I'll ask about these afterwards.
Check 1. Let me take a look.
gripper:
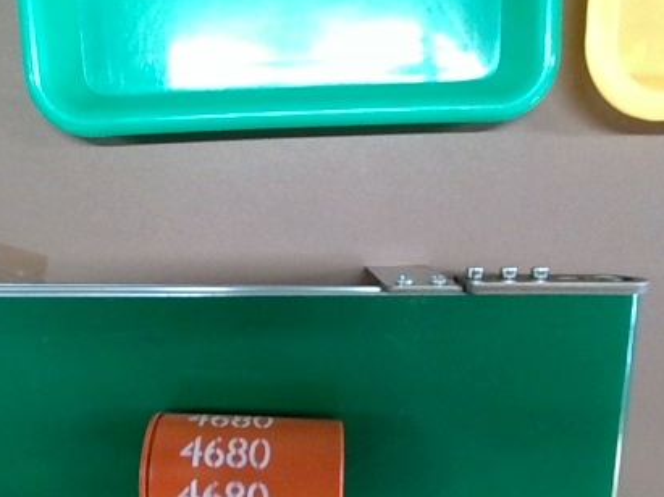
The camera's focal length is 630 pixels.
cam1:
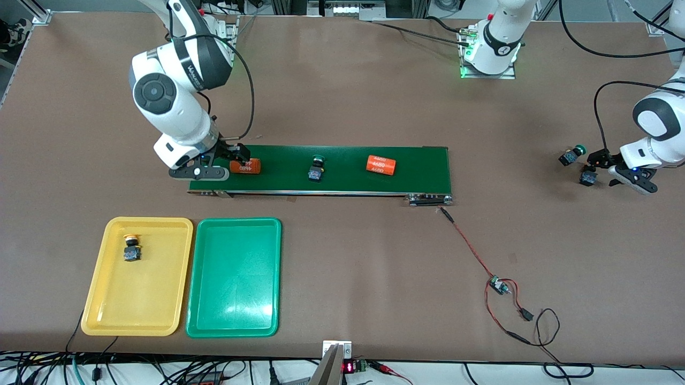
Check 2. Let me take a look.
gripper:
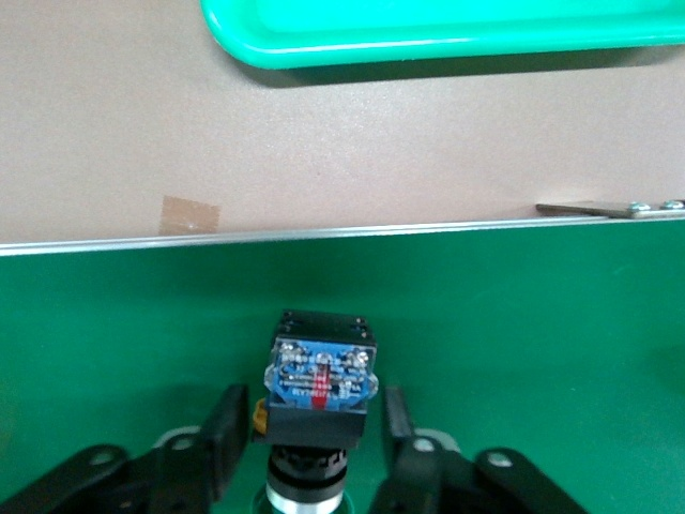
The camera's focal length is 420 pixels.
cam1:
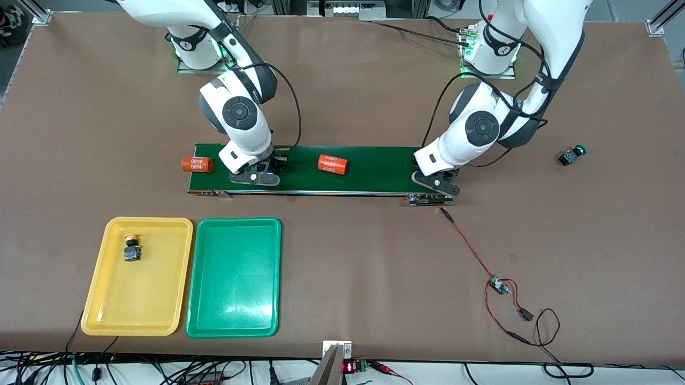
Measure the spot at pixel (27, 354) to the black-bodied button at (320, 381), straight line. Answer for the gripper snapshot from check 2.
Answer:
~11.7 cm
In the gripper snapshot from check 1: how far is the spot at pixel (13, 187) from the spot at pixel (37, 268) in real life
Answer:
~4.4 cm
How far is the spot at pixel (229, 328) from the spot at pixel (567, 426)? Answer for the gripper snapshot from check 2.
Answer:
~14.5 cm
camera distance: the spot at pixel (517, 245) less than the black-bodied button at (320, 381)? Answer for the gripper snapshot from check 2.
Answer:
no
